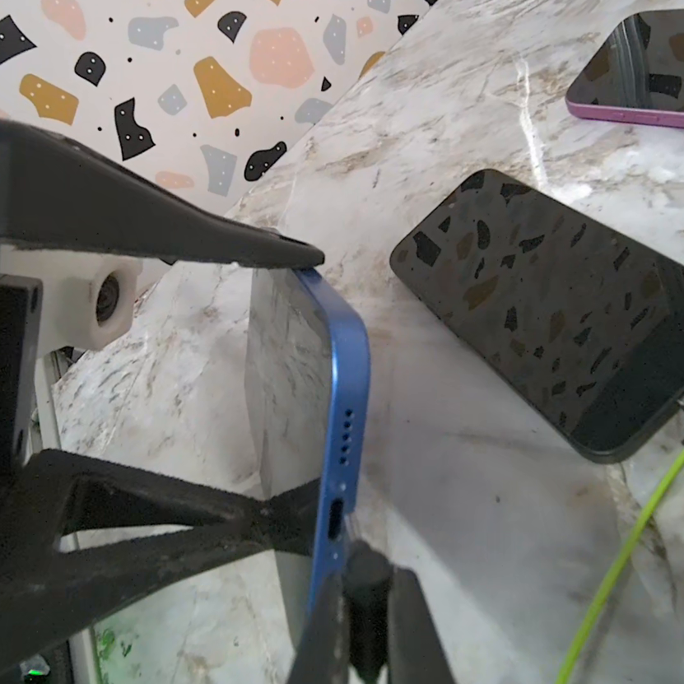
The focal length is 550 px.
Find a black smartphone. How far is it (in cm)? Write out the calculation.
Position in the image: (603, 328)
Endpoints: (497, 370), (625, 236)
Apparent size = √((625 - 497)² + (370 - 236)²) = 185 px
True size ≈ 7.0 cm
Distance = focal length · true size / apparent size = 550 · 7.0 / 185 = 20.8 cm
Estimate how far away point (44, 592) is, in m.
0.12
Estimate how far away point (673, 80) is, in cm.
25.5
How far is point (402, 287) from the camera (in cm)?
27.7
